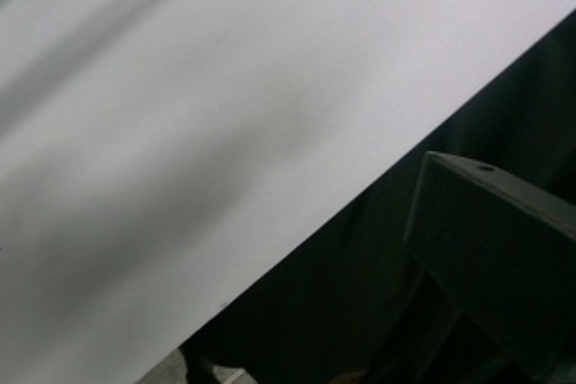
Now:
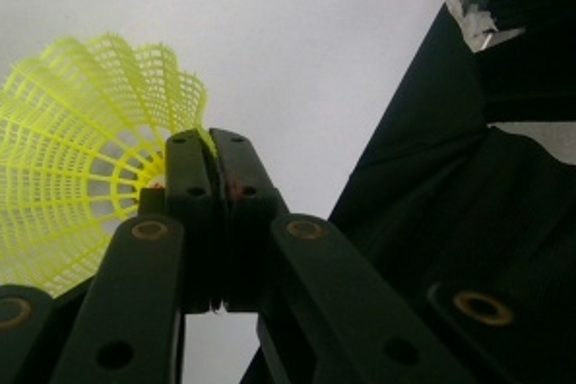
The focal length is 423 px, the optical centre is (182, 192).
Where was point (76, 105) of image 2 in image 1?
out of view
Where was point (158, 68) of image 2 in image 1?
out of view
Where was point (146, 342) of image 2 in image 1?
on the gripper
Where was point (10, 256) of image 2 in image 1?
out of view
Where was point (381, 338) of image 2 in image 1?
on the gripper
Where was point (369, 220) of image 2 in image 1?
out of view
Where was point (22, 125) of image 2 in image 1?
out of view
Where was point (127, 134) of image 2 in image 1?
out of view
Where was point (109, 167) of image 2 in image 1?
out of view
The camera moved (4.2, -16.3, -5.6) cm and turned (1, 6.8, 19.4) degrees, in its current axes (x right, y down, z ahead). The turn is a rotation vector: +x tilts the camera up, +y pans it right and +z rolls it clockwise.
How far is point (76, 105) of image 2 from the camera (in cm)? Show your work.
Match in image 1: out of view, so can't triangulate
Estimated depth ≈ 14.5 cm
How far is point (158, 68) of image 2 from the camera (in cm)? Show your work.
Match in image 1: out of view, so can't triangulate
Estimated depth ≈ 15.0 cm
